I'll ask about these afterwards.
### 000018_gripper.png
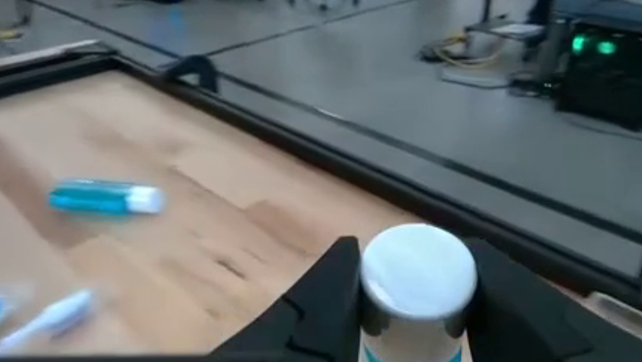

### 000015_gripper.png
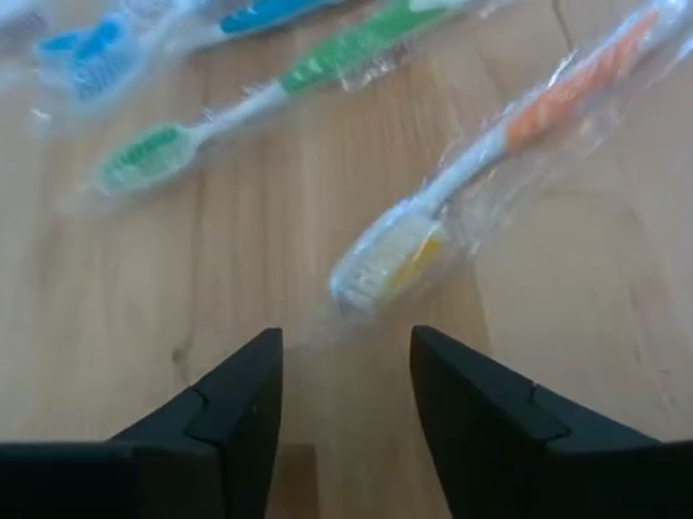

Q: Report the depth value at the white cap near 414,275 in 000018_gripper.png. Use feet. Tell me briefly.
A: The white cap near 414,275 in 000018_gripper.png sits about 0.3 feet away.
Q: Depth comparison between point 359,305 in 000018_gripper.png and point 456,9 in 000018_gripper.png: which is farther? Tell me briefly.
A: Probably point 456,9 in 000018_gripper.png.
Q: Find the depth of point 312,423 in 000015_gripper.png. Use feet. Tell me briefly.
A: That's 0.4 feet.
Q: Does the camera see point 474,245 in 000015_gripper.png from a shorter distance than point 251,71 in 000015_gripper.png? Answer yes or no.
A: Yes.
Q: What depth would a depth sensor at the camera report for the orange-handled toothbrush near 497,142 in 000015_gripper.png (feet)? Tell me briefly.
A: Estimated at 0.5 feet.
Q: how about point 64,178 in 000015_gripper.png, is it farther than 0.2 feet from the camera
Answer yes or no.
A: Yes.
